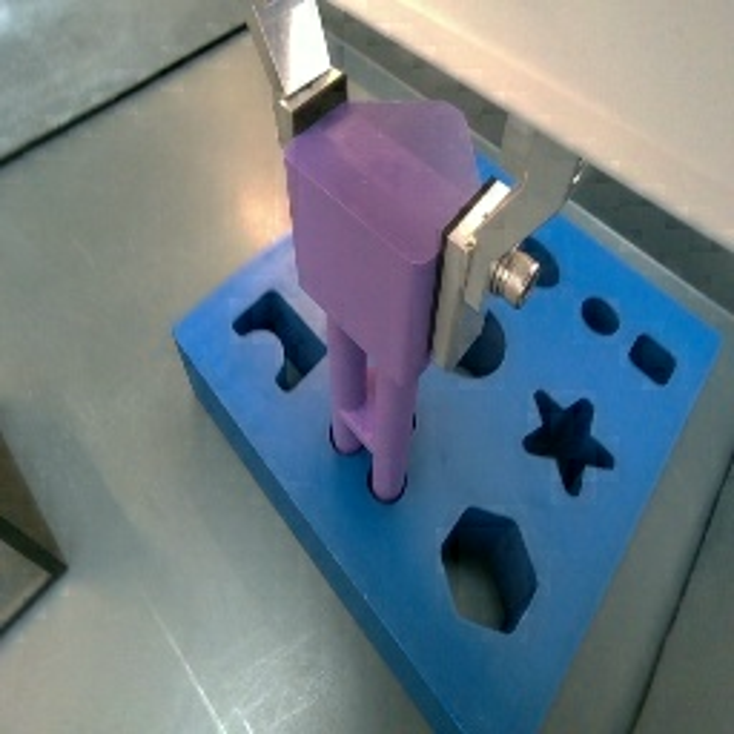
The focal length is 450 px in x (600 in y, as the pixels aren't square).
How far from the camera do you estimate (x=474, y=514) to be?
211mm

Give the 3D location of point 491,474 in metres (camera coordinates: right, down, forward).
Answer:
(0.064, 0.039, 0.214)

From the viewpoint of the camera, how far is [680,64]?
0.061m

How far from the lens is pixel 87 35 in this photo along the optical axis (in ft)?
1.313

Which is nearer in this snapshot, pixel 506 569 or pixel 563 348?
pixel 506 569

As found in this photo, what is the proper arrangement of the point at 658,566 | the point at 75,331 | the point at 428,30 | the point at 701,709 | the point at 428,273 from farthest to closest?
the point at 75,331
the point at 658,566
the point at 701,709
the point at 428,273
the point at 428,30

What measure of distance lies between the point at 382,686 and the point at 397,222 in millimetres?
176

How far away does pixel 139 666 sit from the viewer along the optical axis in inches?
8.60

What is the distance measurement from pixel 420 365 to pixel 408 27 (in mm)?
69

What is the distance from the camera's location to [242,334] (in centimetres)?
25.8

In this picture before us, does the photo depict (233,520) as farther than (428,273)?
Yes

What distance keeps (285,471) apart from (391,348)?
3.98 inches

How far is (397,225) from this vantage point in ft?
0.375

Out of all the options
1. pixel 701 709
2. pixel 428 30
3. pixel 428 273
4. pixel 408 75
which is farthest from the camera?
pixel 408 75

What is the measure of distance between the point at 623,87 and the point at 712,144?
0.52 inches

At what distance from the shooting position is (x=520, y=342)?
0.249m

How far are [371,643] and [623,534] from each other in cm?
12.5

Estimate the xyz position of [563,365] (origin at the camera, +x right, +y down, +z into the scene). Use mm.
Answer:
(111, -1, 242)

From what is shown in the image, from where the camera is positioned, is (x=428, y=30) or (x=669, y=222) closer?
(x=428, y=30)

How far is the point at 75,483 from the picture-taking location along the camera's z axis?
258 millimetres

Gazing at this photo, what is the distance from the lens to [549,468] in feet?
0.707

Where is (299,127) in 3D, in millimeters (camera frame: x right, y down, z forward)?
(-17, -52, 130)

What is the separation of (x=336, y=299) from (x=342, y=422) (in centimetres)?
6.6
